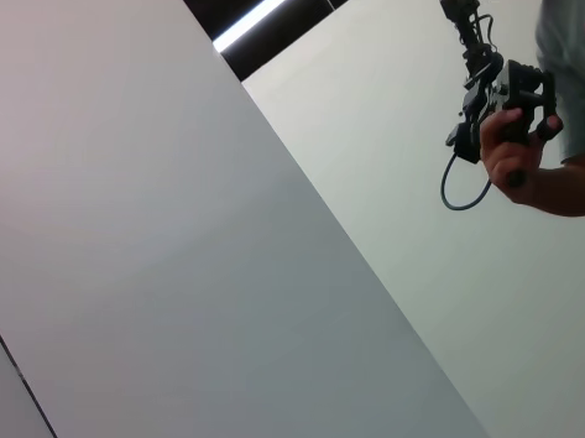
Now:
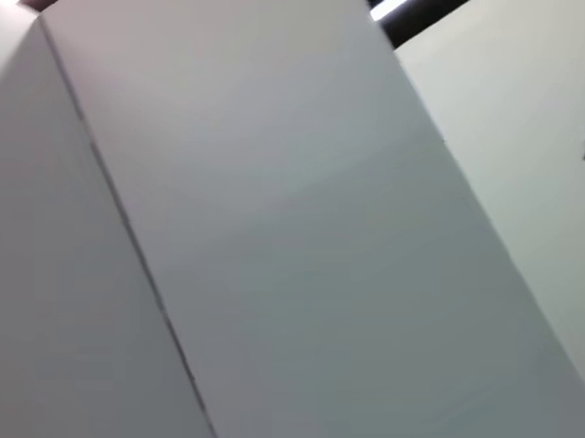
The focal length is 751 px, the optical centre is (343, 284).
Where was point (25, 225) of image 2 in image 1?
out of view
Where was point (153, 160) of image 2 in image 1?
[2, 231]
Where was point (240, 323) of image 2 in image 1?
[119, 396]
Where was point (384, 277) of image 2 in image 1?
[267, 331]
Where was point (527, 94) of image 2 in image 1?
[378, 118]
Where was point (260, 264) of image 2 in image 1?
[134, 331]
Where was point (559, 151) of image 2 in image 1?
[415, 170]
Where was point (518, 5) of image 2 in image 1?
[359, 32]
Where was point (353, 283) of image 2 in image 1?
[236, 341]
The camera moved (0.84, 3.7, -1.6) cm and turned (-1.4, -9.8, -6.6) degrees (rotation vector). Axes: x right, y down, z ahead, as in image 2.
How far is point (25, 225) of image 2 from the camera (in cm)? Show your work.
Same point in image 1: out of view, so can't triangulate
Depth ≈ 80.8 cm
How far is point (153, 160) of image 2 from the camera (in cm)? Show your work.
Same point in image 1: (2, 231)
Lens distortion: small
Corrected for the turn = (2, 231) rotated by (1.4, 9.8, 6.6) degrees = (155, 187)
Disparity in y = 187 - 160 = 27 px
Pixels from centre = 187 - 284 = -97 px
Depth = (focal length * move down - pixels from centre * move ahead) / disparity = (751 * 3.7 - (-97) * (-1.6)) / 27 = (2778.7 - 155.2) / 27 = 2623.5 / 27 = 97.2 cm
